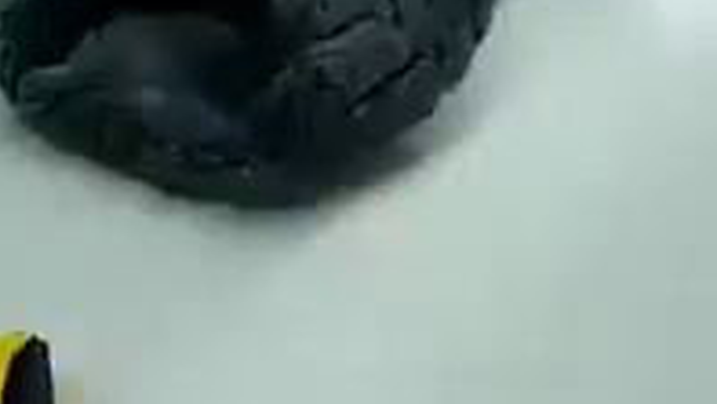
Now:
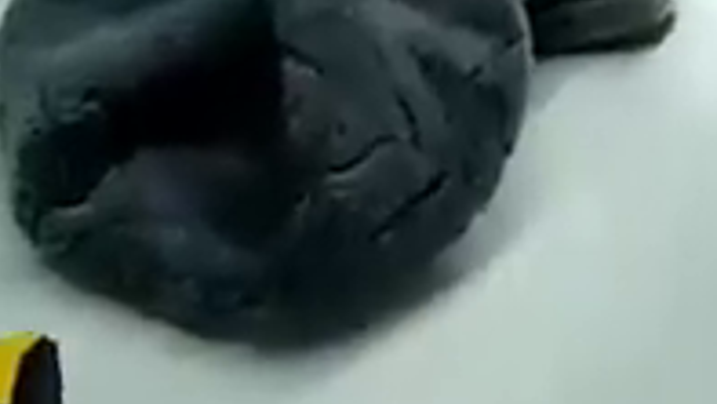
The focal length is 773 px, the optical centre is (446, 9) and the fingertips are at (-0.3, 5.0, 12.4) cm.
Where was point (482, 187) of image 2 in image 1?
[453, 70]
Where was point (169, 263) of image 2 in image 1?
[151, 128]
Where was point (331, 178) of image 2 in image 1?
[315, 47]
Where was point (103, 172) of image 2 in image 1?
[81, 36]
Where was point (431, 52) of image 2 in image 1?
out of view
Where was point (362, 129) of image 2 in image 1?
[345, 4]
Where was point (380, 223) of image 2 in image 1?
[357, 97]
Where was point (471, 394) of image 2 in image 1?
[439, 269]
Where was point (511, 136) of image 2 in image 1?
[483, 24]
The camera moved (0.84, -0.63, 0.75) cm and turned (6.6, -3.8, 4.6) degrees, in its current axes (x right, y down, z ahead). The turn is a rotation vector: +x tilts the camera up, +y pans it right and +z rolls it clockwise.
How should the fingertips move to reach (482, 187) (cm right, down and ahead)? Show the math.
Same point in image 1: (453, 70)
Lens distortion: small
Without the rotation = (453, 70) rotated by (-6.6, 3.8, -4.6) degrees = (513, 158)
Parallax in x = 513 - 482 = 31 px
Pixels from centre = 513 - 446 = 67 px
Depth = (focal length * move right - pixels from centre * move ahead) / parallax = (773 * 0.84 - 67 * 0.75) / 31 = (649.32 - 50.25) / 31 = 599.07 / 31 = 19.3 cm
Right of the camera = (x - centre x) * depth / focal length = (482 - 446) * 19.3 / 773 = 0.9 cm
Down from the camera = (y - centre y) * depth / focal length = (187 - 9) * 19.3 / 773 = 4.4 cm
From the fingertips = (right, down, depth) - fingertips = (0.9, 4.4, 19.3) - (-0.3, 5.0, 12.4) = (1.2, -0.6, 6.9) cm
Between the fingers? no
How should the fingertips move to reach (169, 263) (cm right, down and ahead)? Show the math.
Same point in image 1: (151, 128)
Lens distortion: too large to triangulate
Estimated depth ≈ 15.8 cm
Right of the camera ≈ -6.2 cm
Down from the camera ≈ 5.7 cm
From the fingertips = (right, down, depth) - fingertips = (-6.2, 5.7, 15.8) - (-0.3, 5.0, 12.4) = (-5.9, 0.7, 3.4) cm
Between the fingers? no
